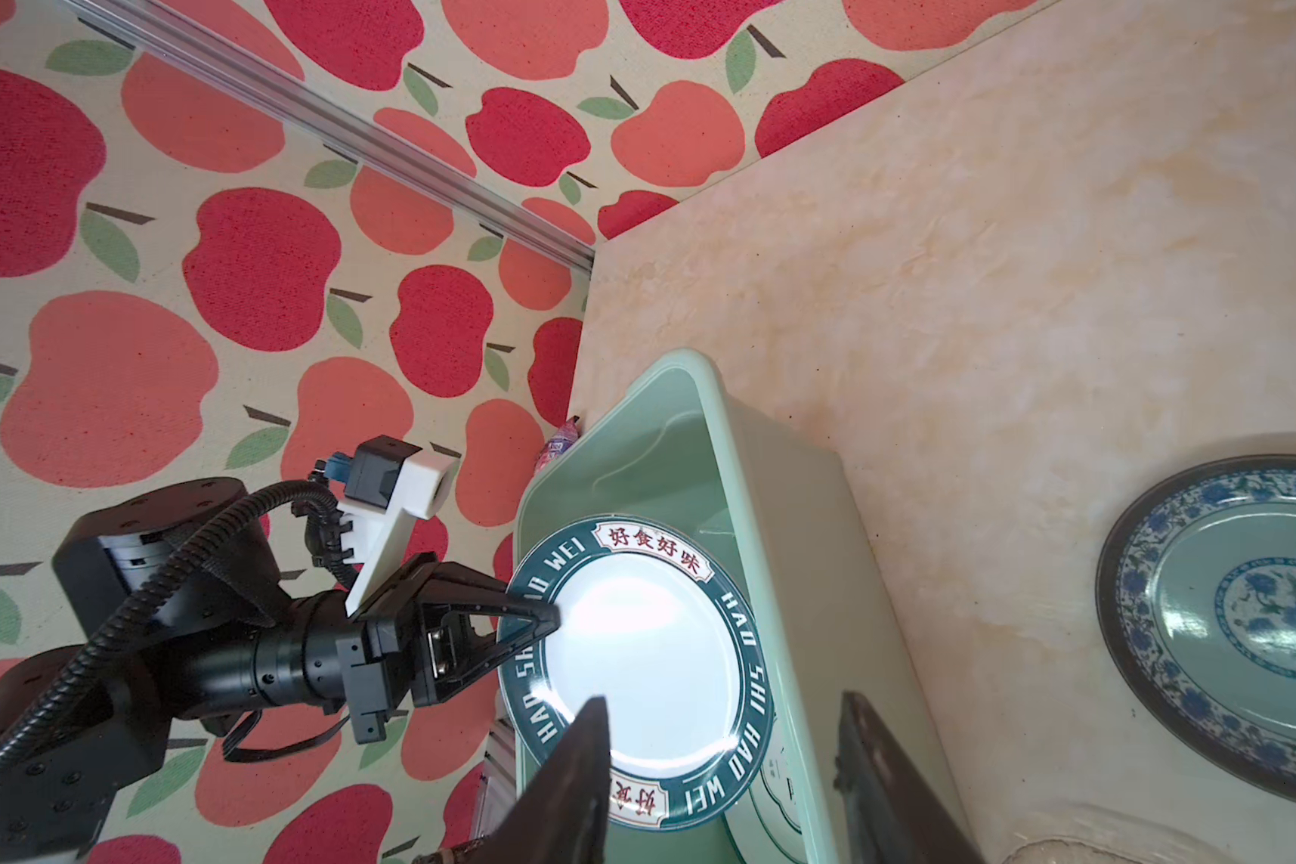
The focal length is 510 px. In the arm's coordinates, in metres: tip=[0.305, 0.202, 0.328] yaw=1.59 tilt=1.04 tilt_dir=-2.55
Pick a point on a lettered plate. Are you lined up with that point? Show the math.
Lettered plate: pixel (656, 640)
Going straight down, the gripper lands at: (1072, 664)
Error right in the image ≈ -0.178 m
Error up in the image ≈ 0.012 m
Image right, in the arm's axes = (cos(yaw), sin(yaw)) = (cos(1.59), sin(1.59)) = (-0.019, 1.000)
Image up, in the arm's axes = (-sin(yaw), cos(yaw)) = (-1.000, -0.019)
Move = error right * image right + error up * image up = -0.178 * (-0.019, 1.000) + 0.012 * (-1.000, -0.019) = (-0.009, -0.178) m
New position = tip + move = (0.305, 0.202) + (-0.009, -0.178) = (0.296, 0.024) m
Distance to move = sqrt((-0.009)^2 + (-0.178)^2) = 0.178 m
Lined up (within 0.02 m)? 0.178 >= 0.02, so no
